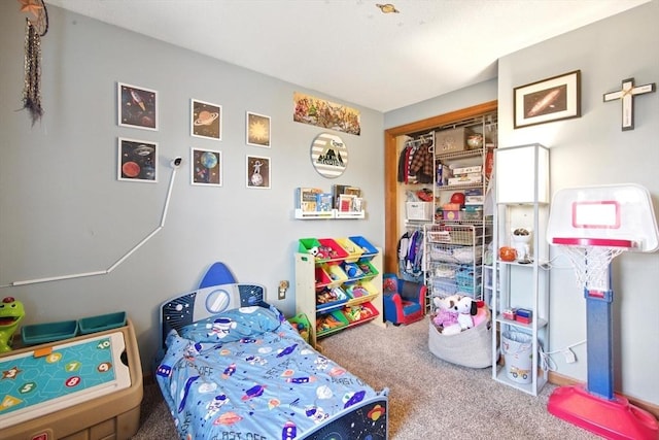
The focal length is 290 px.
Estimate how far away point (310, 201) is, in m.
2.956
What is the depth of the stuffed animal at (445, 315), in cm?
255.1
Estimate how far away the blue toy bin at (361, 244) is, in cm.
333.5
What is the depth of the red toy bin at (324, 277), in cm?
290.6
